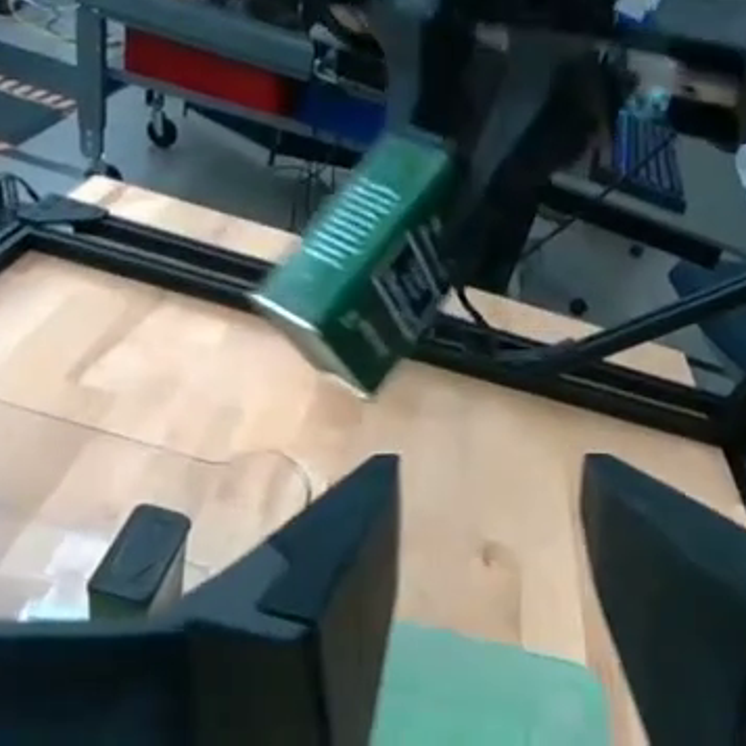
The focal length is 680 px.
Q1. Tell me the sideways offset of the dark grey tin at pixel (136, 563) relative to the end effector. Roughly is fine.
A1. For the dark grey tin at pixel (136, 563): 15 cm left.

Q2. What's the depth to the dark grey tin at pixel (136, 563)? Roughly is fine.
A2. The dark grey tin at pixel (136, 563) sits about 33 cm away.

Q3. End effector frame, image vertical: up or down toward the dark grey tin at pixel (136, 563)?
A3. It's down.

